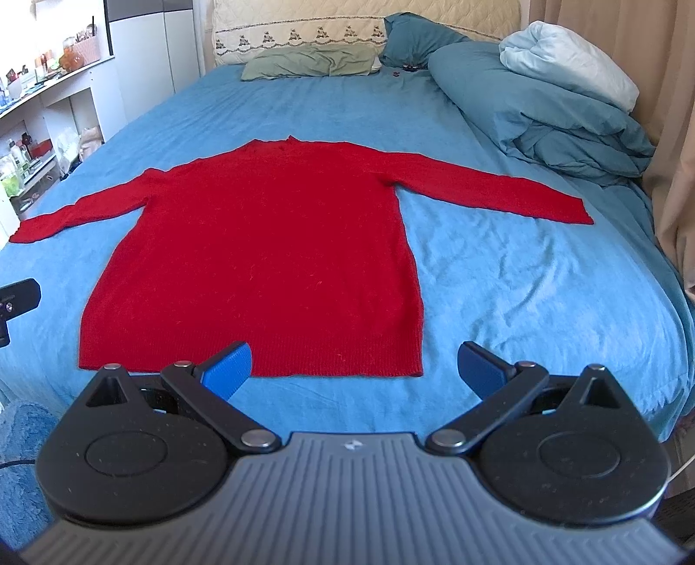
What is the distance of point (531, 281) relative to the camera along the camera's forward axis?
1.392 feet

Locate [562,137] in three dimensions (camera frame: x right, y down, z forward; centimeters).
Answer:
(52.3, -34.5, 62.4)

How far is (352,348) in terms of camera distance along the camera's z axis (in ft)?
1.098

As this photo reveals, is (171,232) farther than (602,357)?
Yes

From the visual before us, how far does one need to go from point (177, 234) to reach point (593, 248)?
0.732 m

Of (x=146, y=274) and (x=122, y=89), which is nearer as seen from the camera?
(x=146, y=274)

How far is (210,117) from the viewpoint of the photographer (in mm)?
985

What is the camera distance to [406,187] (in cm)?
57.3

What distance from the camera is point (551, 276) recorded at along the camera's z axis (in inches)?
16.96

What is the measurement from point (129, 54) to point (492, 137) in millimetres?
1446

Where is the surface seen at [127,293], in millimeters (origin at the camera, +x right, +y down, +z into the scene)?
(-317, 25, 377)

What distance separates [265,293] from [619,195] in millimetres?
867

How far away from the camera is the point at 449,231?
500mm

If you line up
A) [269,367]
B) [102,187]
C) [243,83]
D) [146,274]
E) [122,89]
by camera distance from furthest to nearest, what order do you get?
[243,83] > [122,89] > [102,187] > [146,274] > [269,367]

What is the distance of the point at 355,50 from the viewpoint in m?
1.436

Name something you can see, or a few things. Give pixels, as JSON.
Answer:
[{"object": "curtain", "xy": [678, 152]}]

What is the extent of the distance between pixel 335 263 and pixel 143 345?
27.0cm

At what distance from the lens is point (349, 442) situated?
0.191ft
